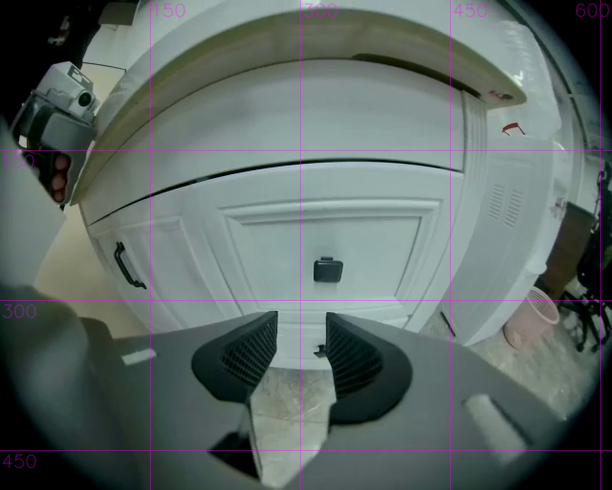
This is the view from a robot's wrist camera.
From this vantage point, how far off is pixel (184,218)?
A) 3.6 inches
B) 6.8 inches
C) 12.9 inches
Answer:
B
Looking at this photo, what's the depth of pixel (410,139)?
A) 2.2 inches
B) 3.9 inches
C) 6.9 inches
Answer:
B
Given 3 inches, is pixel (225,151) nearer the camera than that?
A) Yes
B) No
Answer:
B
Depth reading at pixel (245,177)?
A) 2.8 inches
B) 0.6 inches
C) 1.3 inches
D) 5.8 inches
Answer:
D
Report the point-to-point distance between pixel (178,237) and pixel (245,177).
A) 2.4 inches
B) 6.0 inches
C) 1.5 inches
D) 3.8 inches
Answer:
B
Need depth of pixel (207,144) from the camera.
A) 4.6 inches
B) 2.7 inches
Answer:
A
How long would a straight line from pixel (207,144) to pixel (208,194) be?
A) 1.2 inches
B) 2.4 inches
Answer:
B
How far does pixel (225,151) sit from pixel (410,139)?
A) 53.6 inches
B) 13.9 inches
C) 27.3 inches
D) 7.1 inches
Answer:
D
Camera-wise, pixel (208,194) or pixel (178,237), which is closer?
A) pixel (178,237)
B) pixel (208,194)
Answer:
B
